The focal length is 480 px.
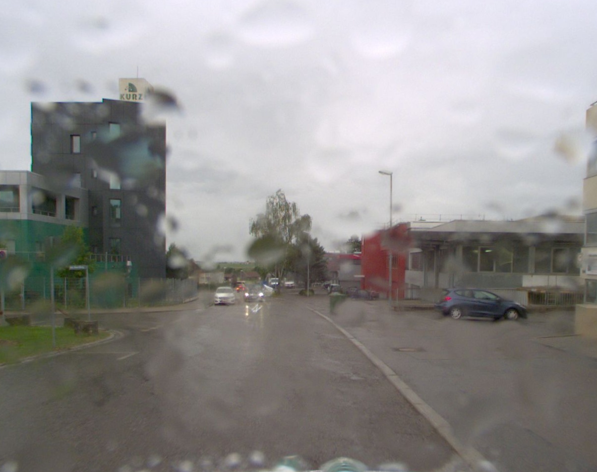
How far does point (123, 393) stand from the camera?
7.13 meters

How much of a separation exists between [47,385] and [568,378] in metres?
8.24

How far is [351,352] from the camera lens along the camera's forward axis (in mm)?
10960

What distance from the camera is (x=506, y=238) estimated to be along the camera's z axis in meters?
31.9

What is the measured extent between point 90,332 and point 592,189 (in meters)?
22.3

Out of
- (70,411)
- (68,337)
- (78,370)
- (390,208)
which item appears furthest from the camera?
(390,208)

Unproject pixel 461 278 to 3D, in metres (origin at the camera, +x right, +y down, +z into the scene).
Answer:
(12.07, 3.15, 34.89)

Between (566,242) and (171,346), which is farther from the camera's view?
(566,242)

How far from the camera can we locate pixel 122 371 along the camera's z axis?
8.96 meters

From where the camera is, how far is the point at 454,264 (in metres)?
35.6

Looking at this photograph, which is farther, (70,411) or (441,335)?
(441,335)

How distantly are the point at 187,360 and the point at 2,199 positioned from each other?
15.4 m

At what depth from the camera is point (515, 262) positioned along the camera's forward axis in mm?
34873

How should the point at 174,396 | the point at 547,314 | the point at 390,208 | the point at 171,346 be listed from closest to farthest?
1. the point at 174,396
2. the point at 171,346
3. the point at 547,314
4. the point at 390,208

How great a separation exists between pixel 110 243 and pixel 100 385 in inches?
1907

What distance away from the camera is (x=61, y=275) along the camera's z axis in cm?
3347

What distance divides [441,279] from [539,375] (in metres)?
32.7

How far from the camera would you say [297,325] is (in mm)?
18643

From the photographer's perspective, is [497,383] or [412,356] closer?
[497,383]

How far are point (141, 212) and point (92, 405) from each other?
163ft

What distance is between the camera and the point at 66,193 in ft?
163

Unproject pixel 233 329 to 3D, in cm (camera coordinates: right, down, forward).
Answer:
(-239, 345, 1770)

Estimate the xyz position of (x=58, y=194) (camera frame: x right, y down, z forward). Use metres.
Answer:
(-23.52, -3.78, 48.86)
